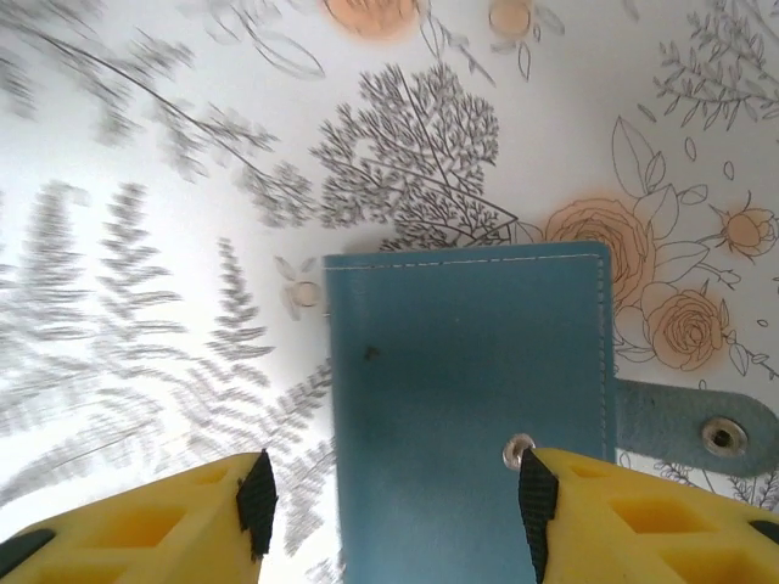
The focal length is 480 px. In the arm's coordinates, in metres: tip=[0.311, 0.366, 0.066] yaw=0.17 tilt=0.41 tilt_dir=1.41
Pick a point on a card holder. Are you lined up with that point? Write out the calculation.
Card holder: at (469, 389)
Going straight down, the gripper lands at: (381, 423)
Offset right in the image ≈ 0.023 m
Offset up in the image ≈ 0.008 m
Image right, in the arm's axes = (cos(yaw), sin(yaw)) = (cos(0.17), sin(0.17)) = (0.986, 0.169)
Image up, in the arm's axes = (-sin(yaw), cos(yaw)) = (-0.169, 0.986)
Move = offset right · image right + offset up · image up = 0.023 · (0.986, 0.169) + 0.008 · (-0.169, 0.986) = (0.021, 0.012) m
Target = tip + move = (0.311, 0.366) + (0.021, 0.012) = (0.332, 0.378) m
Length of the move = √(0.021² + 0.012²) = 0.024 m
Lined up (within 0.02 m)? 0.024 ≥ 0.02, so no
